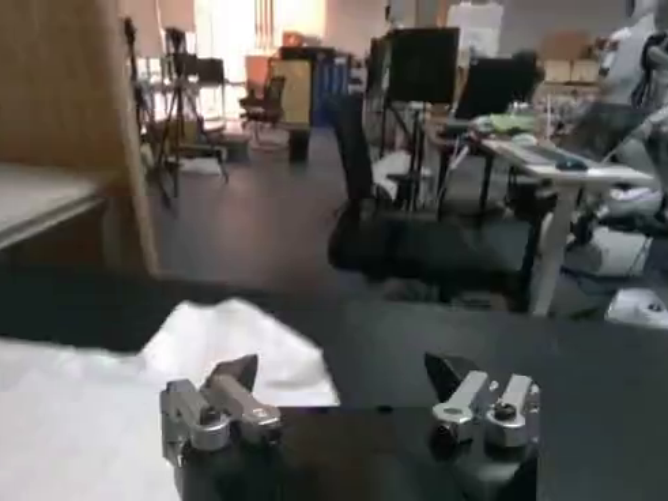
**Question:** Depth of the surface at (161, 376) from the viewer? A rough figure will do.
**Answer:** Roughly 0.4 metres.

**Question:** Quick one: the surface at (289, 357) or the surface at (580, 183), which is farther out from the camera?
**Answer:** The farther one is the surface at (580, 183).

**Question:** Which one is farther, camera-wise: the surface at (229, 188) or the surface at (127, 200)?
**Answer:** The surface at (229, 188) lies farther out.

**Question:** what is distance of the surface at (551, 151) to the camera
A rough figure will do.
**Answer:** The surface at (551, 151) sits about 1.7 metres away.

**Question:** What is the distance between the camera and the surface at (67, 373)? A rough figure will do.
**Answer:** Roughly 0.4 metres from the viewpoint.

